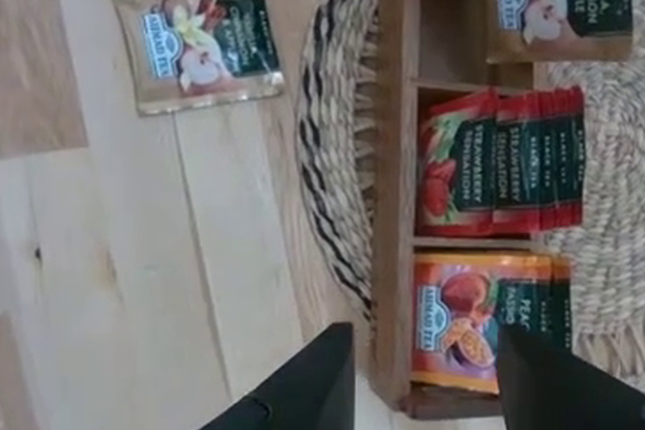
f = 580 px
TCP advance needed to reach the cream apple sachet located at (198,20):
22 centimeters
jaw alignment to the cream apple sachet located at (198,20):
10 centimeters to the left, 6 centimeters up
